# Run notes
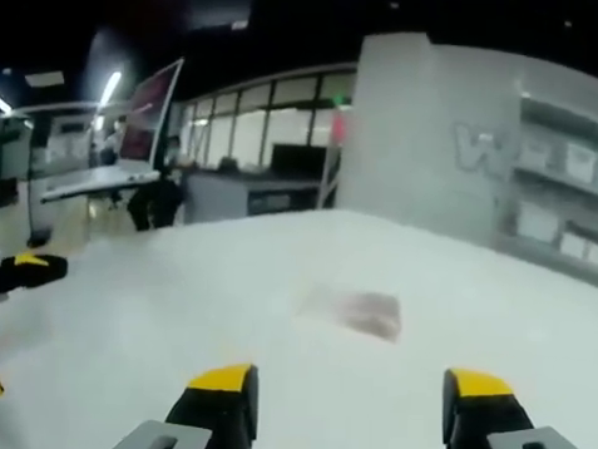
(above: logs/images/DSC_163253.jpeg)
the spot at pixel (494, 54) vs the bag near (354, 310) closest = bag near (354, 310)
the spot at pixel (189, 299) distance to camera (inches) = 12
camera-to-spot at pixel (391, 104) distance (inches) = 100
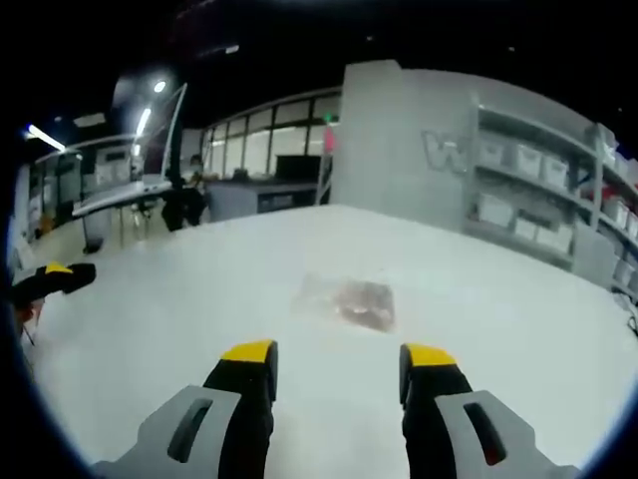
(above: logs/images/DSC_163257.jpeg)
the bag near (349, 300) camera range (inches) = 11
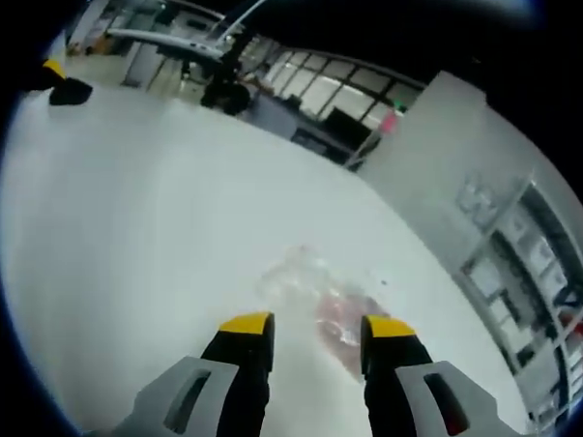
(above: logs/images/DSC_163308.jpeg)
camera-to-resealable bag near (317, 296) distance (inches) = 7
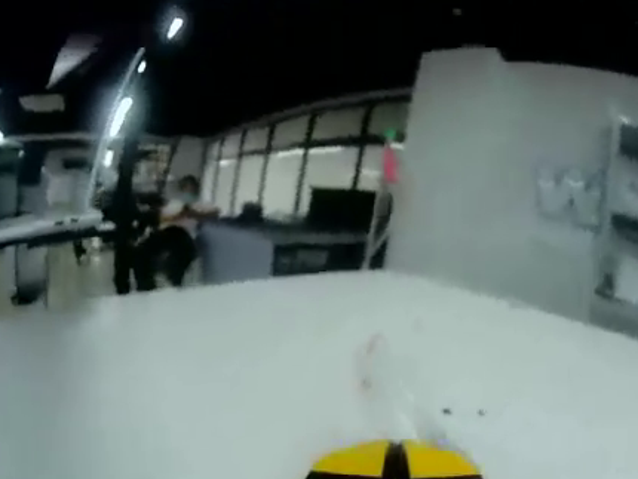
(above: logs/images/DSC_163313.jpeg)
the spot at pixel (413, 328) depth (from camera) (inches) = 18
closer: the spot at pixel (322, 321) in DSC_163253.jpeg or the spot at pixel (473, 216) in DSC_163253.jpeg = spot at pixel (322, 321) in DSC_163253.jpeg
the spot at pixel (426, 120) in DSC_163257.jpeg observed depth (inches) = 83
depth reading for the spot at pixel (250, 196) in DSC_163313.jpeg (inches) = 199
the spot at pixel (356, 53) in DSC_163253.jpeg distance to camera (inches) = 116
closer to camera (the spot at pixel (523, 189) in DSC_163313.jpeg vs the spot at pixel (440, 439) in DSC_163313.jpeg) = spot at pixel (440, 439) in DSC_163313.jpeg
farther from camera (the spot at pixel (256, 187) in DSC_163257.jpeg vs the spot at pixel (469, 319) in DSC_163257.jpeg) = spot at pixel (256, 187) in DSC_163257.jpeg
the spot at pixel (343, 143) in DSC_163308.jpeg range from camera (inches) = 97
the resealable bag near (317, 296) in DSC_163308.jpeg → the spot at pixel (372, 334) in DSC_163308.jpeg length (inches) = 4
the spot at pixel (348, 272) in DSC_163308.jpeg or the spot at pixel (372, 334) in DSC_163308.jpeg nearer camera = spot at pixel (372, 334) in DSC_163308.jpeg
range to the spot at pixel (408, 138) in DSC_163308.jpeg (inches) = 86
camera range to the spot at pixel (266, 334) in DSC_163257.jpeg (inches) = 8
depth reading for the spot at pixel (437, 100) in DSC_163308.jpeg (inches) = 72
